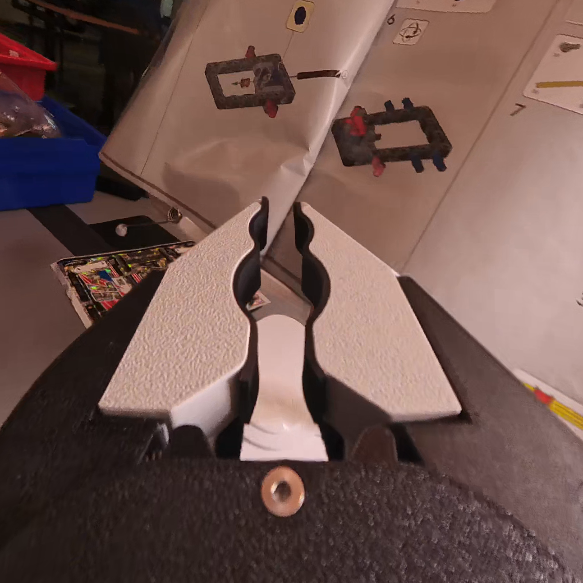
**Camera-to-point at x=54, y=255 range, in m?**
The camera is 0.420 meters from the point at x=54, y=255.

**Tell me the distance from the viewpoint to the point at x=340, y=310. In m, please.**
The camera is 0.086 meters from the point at x=340, y=310.

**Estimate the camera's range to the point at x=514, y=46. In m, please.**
It's 0.158 meters away.

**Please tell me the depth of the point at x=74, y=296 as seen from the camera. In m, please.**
Estimated at 0.378 meters.

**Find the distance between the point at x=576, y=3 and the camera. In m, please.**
It's about 0.148 meters away.

